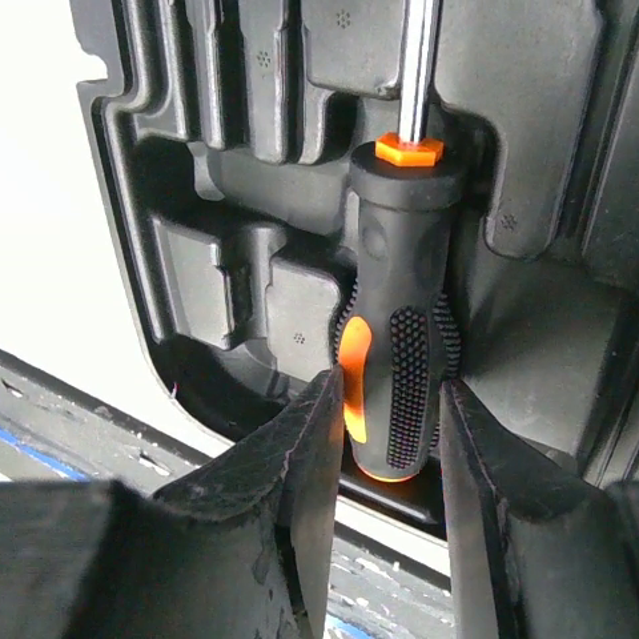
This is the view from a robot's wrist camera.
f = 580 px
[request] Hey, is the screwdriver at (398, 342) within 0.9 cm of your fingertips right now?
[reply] no
